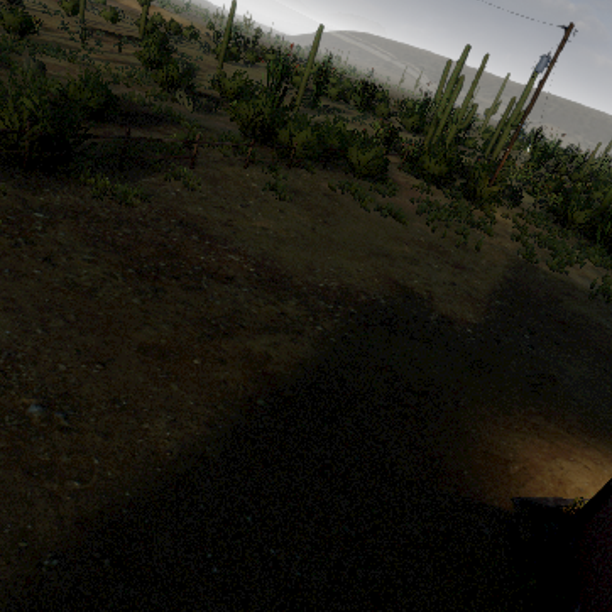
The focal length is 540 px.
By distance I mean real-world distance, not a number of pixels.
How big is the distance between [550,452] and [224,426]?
4914mm

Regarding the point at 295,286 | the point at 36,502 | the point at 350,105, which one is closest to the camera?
the point at 36,502

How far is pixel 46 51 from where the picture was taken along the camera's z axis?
29045mm

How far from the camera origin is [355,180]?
22383 millimetres

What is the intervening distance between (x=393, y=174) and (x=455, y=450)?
69.3ft

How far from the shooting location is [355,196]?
18.9 m

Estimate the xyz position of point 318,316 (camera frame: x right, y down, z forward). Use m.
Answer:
(0.21, 0.20, 9.14)

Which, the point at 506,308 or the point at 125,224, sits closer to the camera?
the point at 125,224

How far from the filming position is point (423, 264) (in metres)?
15.1

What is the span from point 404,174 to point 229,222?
16.7 meters

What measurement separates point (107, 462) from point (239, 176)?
1294cm

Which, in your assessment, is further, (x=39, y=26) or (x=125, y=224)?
(x=39, y=26)

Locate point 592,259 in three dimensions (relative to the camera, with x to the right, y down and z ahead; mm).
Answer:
(12550, -1965, 24400)

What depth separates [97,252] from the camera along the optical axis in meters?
8.94

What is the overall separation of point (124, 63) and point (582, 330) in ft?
111

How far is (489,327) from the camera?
12.0 meters

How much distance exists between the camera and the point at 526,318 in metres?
13.7

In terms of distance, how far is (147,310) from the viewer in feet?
25.0

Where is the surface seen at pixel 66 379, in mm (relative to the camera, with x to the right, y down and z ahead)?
(-2573, 798, 5694)

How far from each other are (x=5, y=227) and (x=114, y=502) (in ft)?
20.1

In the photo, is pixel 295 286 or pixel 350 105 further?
pixel 350 105

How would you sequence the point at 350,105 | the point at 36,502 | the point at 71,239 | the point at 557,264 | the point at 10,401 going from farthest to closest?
the point at 350,105, the point at 557,264, the point at 71,239, the point at 10,401, the point at 36,502

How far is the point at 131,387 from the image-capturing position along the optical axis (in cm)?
595
